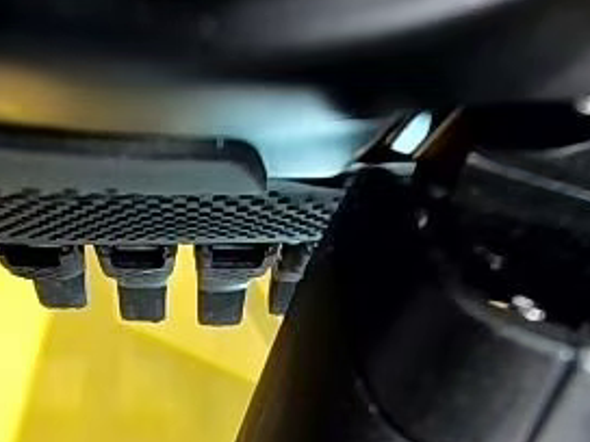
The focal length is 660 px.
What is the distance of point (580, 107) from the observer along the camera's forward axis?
0.063 m

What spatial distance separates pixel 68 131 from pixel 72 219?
4.2cm

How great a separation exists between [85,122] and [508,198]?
0.038 meters

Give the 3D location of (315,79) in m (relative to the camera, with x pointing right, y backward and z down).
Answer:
(0.001, -0.054, -0.010)

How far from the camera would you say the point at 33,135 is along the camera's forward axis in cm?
5.7

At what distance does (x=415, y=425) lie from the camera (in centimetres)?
5.6

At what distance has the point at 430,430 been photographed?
2.21 inches

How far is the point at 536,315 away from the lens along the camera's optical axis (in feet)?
0.187

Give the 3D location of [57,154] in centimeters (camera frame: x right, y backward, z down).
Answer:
(-2.2, -6.0, -0.6)

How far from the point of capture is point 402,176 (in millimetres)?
68

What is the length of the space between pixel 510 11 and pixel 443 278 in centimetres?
2.0

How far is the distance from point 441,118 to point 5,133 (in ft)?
0.128

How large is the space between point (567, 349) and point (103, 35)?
0.043m

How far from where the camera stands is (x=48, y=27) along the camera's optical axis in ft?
0.158

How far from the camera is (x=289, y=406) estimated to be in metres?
0.063

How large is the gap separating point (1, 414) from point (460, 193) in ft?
1.560

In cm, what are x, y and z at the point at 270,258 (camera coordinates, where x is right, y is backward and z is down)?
(-0.6, -16.2, 0.9)

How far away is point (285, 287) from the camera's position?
0.573 feet
